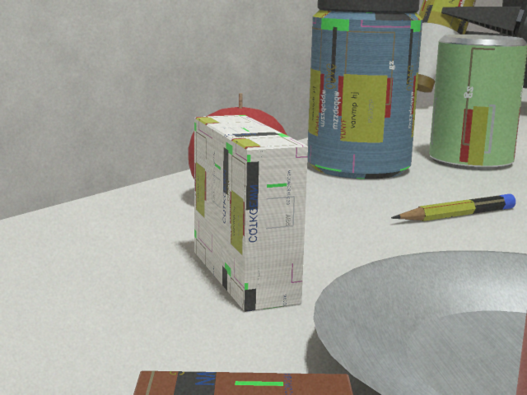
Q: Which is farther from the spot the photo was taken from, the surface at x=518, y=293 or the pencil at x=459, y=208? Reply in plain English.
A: Comparing how far the surface at x=518, y=293 and the pencil at x=459, y=208 are from the camera, the farther is the pencil at x=459, y=208.
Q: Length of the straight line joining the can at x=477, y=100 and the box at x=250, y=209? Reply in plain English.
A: The actual distance between the can at x=477, y=100 and the box at x=250, y=209 is close to 352 millimetres.
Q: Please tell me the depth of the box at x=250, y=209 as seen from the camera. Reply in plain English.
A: The box at x=250, y=209 sits 344 millimetres from the camera.
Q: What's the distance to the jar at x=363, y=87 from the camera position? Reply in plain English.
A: The jar at x=363, y=87 lies at roughly 585 millimetres from the camera.
